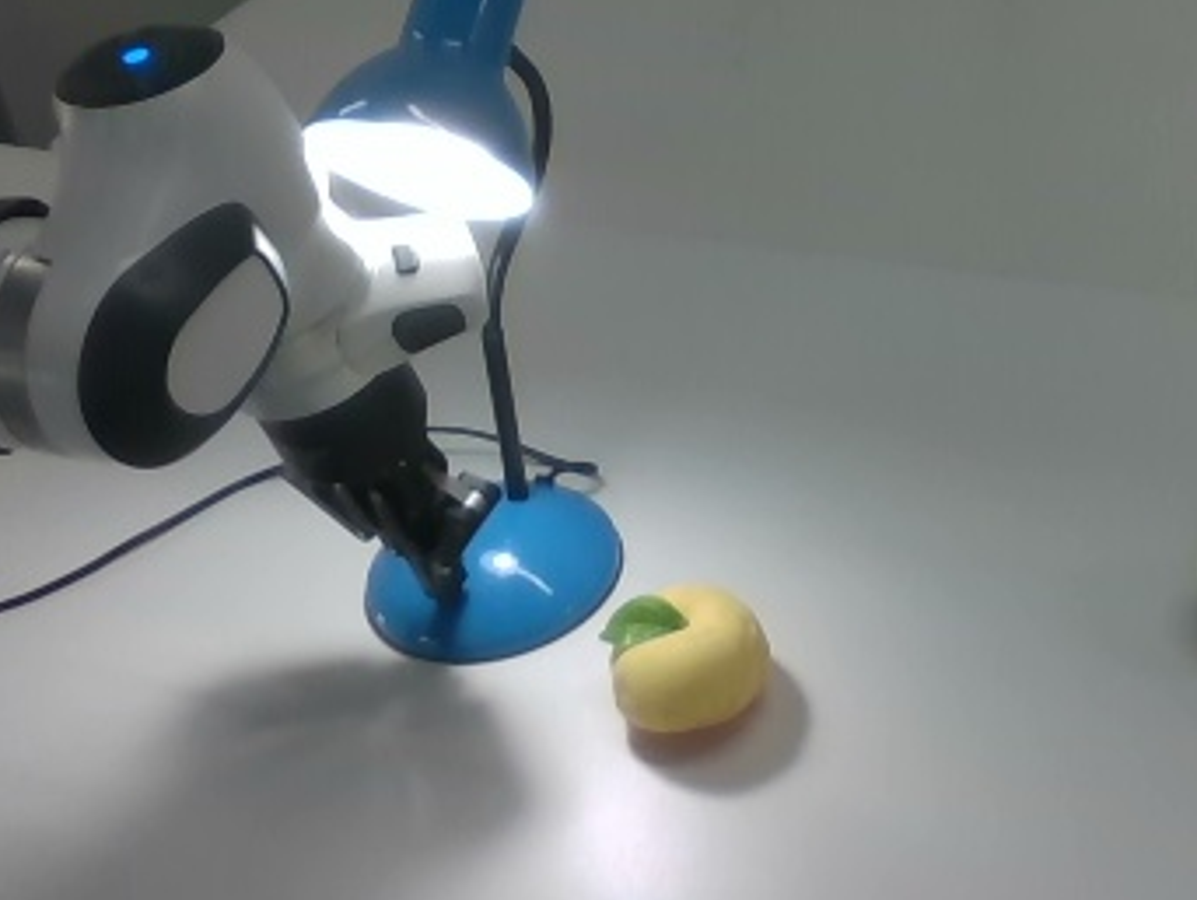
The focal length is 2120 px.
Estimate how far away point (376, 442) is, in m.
0.979
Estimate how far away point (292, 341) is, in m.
0.915
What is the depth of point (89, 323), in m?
0.805
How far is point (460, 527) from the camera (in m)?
1.009
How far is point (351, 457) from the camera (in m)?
0.977
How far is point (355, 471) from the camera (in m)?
0.983
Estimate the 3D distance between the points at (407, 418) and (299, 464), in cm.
5.4
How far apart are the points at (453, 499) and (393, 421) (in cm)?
5.3
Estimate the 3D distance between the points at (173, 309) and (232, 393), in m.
0.048
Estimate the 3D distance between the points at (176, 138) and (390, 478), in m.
0.235
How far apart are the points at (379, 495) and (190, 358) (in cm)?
20.4
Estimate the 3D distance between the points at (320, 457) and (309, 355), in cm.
7.0
